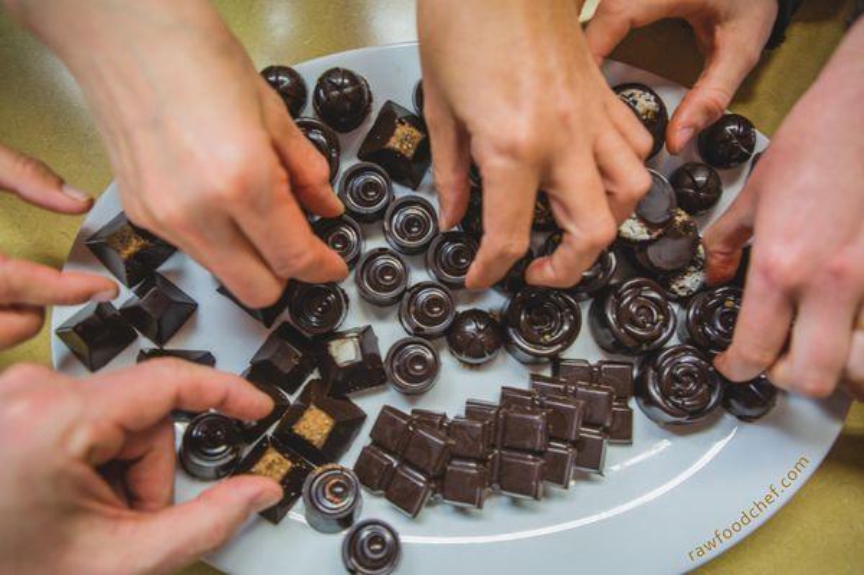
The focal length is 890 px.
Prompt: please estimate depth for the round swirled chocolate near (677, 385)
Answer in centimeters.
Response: 37.6 centimeters.

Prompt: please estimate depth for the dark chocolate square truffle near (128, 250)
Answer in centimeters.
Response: 37.0 centimeters.

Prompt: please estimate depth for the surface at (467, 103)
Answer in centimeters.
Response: 30.4 centimeters.

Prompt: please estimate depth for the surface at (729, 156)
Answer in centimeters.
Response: 39.8 centimeters.

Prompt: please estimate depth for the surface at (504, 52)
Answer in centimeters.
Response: 29.8 centimeters.

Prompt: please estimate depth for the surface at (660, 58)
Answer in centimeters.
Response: 44.0 centimeters.

